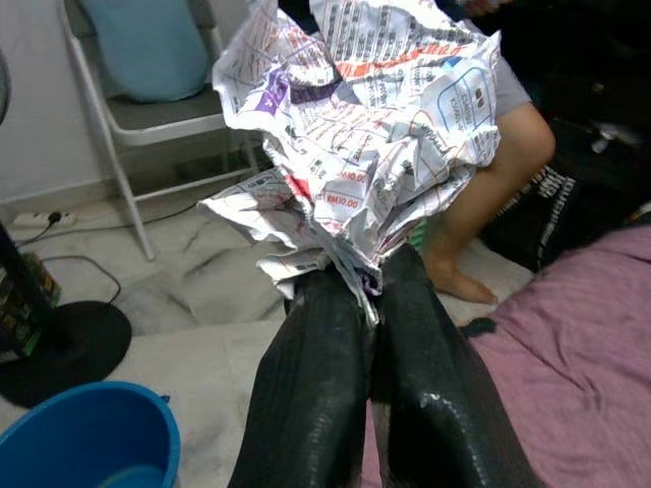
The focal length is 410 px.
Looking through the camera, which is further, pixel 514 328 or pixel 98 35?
pixel 98 35

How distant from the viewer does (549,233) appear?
3.552 ft

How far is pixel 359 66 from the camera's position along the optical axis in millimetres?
111

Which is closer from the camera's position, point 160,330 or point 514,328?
point 514,328

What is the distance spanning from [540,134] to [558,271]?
1.093ft

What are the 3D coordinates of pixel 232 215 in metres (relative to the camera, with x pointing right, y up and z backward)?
(-0.021, 0.006, -0.094)

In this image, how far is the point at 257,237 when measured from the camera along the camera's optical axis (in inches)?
3.54

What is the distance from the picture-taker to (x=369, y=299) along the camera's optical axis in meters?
0.07

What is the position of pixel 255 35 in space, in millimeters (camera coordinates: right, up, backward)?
(-18, 54, -109)

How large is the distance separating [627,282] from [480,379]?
640 millimetres

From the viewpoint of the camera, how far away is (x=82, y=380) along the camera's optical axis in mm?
896

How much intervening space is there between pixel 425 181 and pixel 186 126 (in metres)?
1.09

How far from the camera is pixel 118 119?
3.513ft

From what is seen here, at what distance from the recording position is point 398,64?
10.7 cm

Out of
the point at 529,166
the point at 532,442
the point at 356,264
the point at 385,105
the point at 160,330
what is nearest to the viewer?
the point at 356,264

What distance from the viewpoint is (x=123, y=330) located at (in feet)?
3.24

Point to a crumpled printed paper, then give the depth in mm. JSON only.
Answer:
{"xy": [356, 132], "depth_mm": 96}
